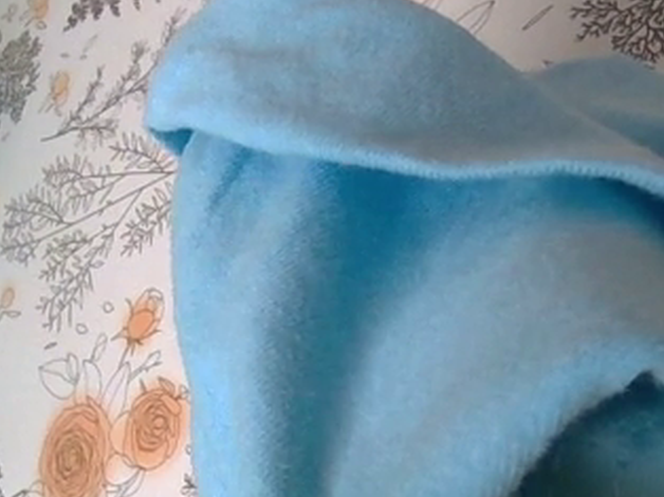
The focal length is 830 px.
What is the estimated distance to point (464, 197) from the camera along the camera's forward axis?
82 millimetres

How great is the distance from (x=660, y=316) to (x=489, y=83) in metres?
0.036

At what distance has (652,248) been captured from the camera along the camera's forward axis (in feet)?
0.244

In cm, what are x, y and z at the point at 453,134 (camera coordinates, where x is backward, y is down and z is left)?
(-8.4, -1.1, -1.2)

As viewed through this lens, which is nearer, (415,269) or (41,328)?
(415,269)

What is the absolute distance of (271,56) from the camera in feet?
0.324

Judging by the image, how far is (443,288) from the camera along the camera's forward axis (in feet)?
0.258

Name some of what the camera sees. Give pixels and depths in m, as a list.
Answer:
- crumpled light blue cloth t-shirt [521, 352]: 0.067 m

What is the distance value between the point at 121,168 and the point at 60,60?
0.276 ft

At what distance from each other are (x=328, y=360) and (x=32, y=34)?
0.358 m

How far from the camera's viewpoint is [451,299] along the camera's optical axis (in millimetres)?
77

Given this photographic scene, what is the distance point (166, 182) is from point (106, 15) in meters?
0.101

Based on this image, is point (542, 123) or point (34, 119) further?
point (34, 119)

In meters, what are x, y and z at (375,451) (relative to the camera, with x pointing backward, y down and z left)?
(-0.073, 0.018, -0.004)

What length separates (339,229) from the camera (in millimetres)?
85

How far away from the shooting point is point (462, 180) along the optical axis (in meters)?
0.083

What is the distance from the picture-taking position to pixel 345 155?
8.2 centimetres
